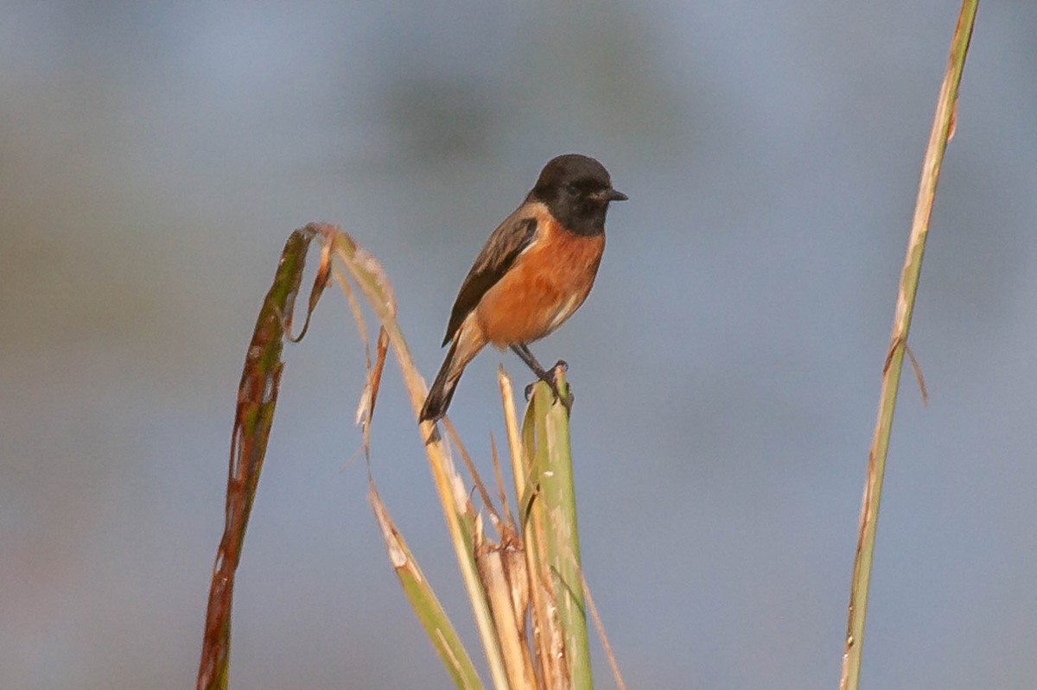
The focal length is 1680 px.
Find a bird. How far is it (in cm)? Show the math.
Position in the image: (530, 274)
Edge pixels: (432, 420), (601, 164)
Size in the image = √((601 - 432)² + (420 - 164)²) = 307 px
True size ≈ 11.8 cm
Depth = focal length · true size / size in the image = 1680 · 11.8 / 307 = 64.6 cm
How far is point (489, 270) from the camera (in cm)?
64.4
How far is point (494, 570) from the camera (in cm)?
39.6
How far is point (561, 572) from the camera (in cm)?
39.1
